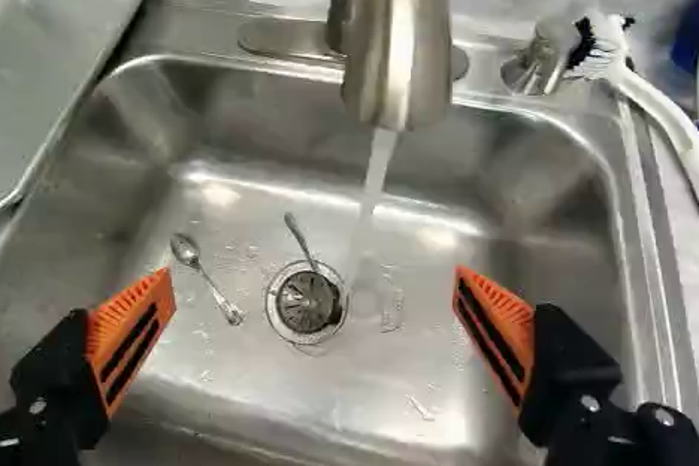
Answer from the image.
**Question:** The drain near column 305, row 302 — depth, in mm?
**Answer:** 500 mm

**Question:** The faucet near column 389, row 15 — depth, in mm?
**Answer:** 152 mm

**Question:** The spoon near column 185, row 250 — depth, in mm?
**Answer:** 512 mm

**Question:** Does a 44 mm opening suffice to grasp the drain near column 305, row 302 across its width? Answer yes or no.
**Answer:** no

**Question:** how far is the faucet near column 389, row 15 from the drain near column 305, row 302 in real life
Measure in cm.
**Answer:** 41.8 cm

